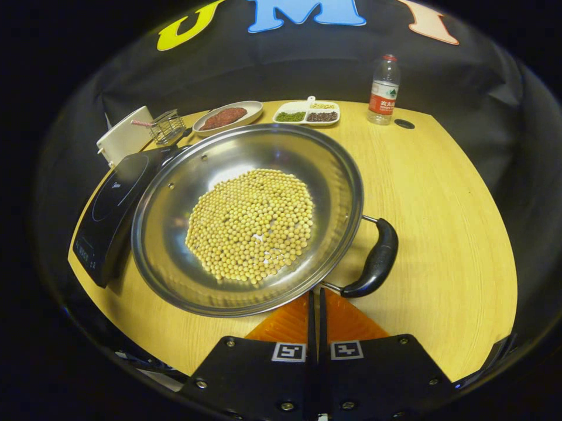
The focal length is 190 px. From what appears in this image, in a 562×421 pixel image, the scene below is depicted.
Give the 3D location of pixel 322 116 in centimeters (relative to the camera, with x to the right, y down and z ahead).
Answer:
(8.8, -25.4, 38.6)

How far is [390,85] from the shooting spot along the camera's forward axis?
264 millimetres

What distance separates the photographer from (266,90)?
497mm

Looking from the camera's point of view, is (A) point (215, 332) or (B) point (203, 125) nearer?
(A) point (215, 332)

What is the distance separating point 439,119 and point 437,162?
0.337 meters

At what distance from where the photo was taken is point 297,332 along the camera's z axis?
0.264 ft

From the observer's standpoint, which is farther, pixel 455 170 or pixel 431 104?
pixel 431 104

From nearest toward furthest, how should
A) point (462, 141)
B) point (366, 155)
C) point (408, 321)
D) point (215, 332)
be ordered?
1. point (408, 321)
2. point (215, 332)
3. point (366, 155)
4. point (462, 141)

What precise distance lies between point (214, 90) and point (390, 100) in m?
0.577

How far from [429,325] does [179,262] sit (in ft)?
0.958

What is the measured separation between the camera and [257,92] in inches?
20.00

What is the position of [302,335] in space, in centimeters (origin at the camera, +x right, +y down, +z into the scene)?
(0.8, 7.4, 7.7)

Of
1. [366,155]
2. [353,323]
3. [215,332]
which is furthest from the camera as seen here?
[366,155]

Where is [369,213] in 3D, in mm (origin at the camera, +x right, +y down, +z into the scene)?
(111, 3, 218)

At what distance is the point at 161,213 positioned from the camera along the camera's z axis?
0.223m

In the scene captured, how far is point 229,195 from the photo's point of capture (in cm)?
24.7

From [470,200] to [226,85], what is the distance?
76.5 cm

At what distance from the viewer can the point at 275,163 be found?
0.823ft

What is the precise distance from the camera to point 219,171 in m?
0.265

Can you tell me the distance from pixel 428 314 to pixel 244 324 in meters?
0.199

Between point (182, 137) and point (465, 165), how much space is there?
67.5cm

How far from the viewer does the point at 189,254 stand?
0.672ft

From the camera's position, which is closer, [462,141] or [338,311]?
[338,311]
